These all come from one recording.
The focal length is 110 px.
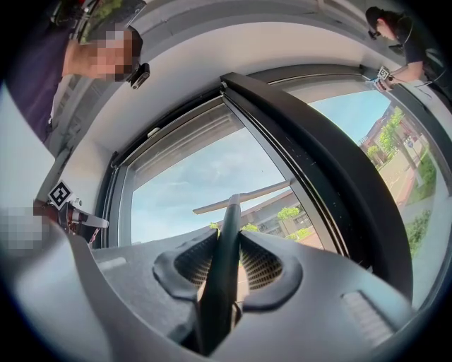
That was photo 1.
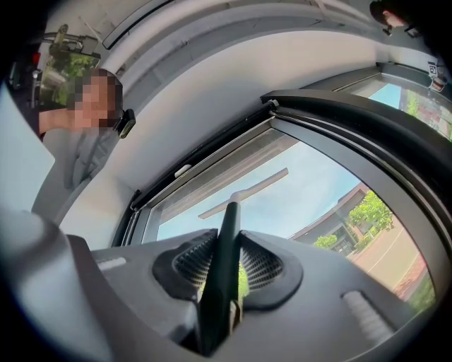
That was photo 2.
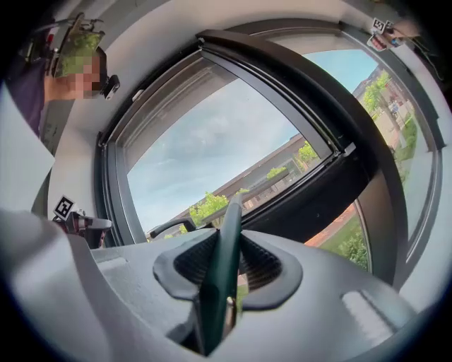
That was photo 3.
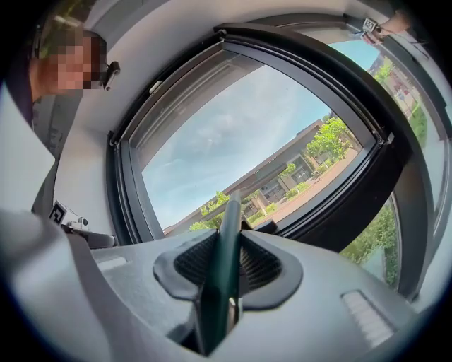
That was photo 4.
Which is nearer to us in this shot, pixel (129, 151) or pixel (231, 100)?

pixel (231, 100)

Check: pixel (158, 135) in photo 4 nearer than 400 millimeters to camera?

nope

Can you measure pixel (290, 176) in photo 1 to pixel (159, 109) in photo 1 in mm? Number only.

713

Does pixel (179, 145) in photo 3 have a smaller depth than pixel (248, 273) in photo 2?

nope

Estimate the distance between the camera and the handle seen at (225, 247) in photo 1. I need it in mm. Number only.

88

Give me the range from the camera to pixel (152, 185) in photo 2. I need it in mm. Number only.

430

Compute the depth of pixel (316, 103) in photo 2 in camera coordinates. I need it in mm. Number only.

187

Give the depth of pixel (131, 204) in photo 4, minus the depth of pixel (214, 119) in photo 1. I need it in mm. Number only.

-153

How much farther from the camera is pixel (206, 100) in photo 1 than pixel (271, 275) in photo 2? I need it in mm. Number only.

373

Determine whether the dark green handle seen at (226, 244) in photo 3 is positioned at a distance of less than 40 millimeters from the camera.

nope

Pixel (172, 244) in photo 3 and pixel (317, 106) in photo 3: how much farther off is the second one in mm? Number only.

108

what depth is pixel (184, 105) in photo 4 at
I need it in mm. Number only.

468

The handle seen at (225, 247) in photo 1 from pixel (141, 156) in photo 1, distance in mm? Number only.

758

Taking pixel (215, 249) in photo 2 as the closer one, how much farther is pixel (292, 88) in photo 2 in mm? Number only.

286

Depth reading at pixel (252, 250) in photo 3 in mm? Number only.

78

